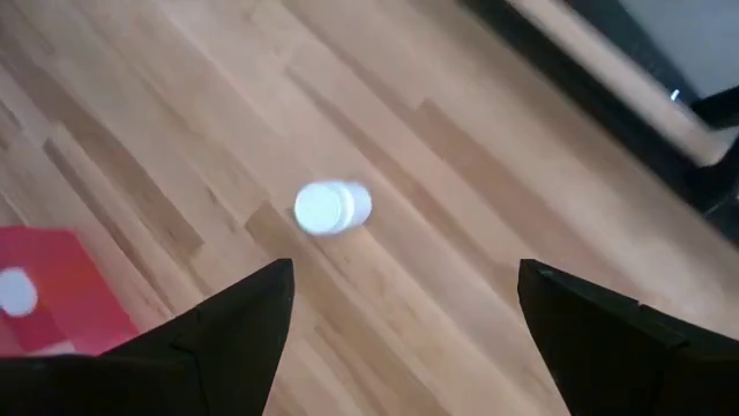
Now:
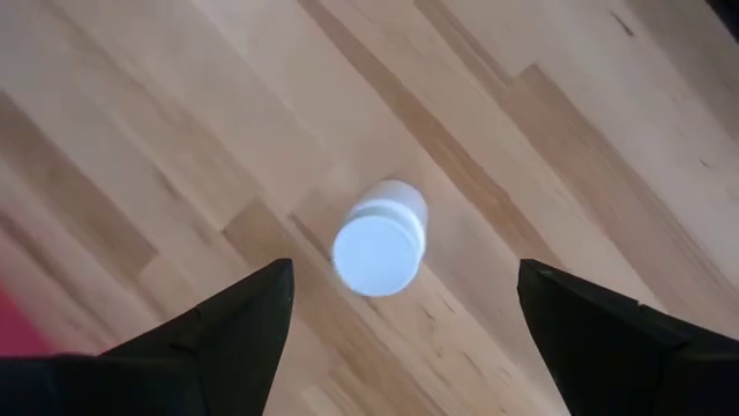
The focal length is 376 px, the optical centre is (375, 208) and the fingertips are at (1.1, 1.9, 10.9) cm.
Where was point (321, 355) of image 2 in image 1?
[308, 314]
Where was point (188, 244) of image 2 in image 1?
[223, 235]
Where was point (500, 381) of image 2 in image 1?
[435, 327]
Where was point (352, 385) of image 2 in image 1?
[330, 337]
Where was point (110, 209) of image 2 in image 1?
[176, 215]
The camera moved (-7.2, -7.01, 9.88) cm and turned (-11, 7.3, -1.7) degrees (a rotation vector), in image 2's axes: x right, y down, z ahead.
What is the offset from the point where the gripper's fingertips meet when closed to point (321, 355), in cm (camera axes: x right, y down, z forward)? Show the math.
Match in image 1: (308, 314)
Lens distortion: small
Corrected for the turn = (308, 314) rotated by (11, -7.3, 1.7) degrees = (258, 238)
Parallax in y = 238 − 355 = -117 px
Pixels from centre = 238 − 208 = 30 px
Depth = (focal length × move down − pixels from centre × move ahead) ÷ parallax = (376 × (-7.01) − 30 × 9.88) ÷ (-117) = (-2635.76 − 296.4) ÷ (-117) = -2932.16 ÷ (-117) = 25.1 cm
Right of the camera = (x − centre x) × depth ÷ focal length = (321 − 375) × 25.1 ÷ 376 = -3.6 cm
Down from the camera = (y − centre y) × depth ÷ focal length = (355 − 208) × 25.1 ÷ 376 = 9.8 cm
Offset = (right, down, depth) − fingertips = (-3.6, 9.8, 25.1) − (1.1, 1.9, 10.9) = (-4.7, 7.9, 14.2) cm
Between the fingers? no
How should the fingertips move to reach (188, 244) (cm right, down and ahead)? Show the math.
Match in image 1: (223, 235)
Lens distortion: small
Corrected for the turn = (223, 235) rotated by (11, -7.3, 1.7) degrees = (163, 156)
Parallax in y = 156 − 244 = -88 px
Pixels from centre = 156 − 208 = -52 px
Depth = (focal length × move down − pixels from centre × move ahead) ÷ parallax = (376 × (-7.01) − (-52) × 9.88) ÷ (-88) = (-2635.76 − (-513.76)) ÷ (-88) = -2122 ÷ (-88) = 24.1 cm
Right of the camera = (x − centre x) × depth ÷ focal length = (188 − 375) × 24.1 ÷ 376 = -12.0 cm
Down from the camera = (y − centre y) × depth ÷ focal length = (244 − 208) × 24.1 ÷ 376 = 2.3 cm
Offset = (right, down, depth) − fingertips = (-12.0, 2.3, 24.1) − (1.1, 1.9, 10.9) = (-13.1, 0.4, 13.2) cm
Between the fingers? no
